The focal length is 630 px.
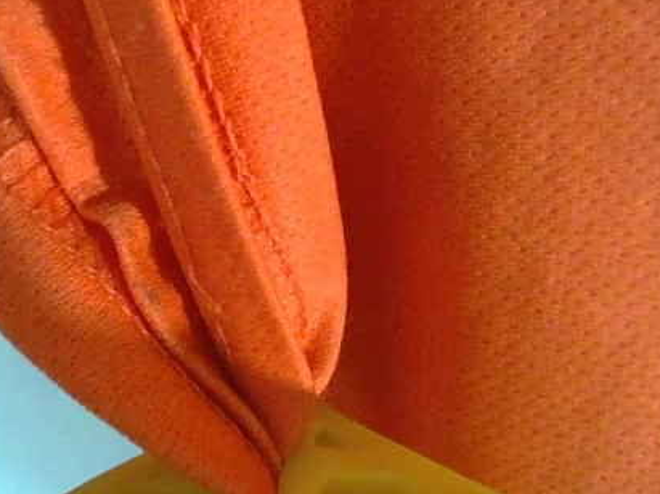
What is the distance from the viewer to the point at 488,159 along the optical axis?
0.092m

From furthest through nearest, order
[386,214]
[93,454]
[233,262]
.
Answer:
[93,454] > [386,214] > [233,262]

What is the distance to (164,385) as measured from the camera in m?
0.074

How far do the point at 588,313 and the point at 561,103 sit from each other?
3.1 centimetres

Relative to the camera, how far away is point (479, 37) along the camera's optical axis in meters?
0.088

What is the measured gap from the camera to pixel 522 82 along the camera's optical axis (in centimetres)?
8.9

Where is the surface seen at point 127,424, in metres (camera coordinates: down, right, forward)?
(0.020, -0.023, 0.072)

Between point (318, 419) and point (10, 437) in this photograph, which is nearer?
point (318, 419)

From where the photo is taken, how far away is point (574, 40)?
87mm

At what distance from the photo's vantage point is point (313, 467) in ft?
0.245

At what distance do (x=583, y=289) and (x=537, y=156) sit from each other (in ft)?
0.068

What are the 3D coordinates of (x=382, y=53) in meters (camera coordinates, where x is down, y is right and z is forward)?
(-0.029, 0.008, 0.095)

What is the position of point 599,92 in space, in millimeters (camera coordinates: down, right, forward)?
(-21, 36, 88)

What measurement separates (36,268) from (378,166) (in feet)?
0.177

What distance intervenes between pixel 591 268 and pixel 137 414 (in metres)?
0.066

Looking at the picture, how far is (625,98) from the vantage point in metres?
0.089

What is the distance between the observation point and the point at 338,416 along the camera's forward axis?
0.088 metres

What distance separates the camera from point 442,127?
9.4 centimetres

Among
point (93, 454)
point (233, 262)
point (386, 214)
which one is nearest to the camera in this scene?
point (233, 262)

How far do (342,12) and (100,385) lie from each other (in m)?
0.064

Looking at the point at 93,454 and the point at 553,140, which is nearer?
the point at 553,140

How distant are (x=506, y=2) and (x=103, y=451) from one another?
0.684 feet
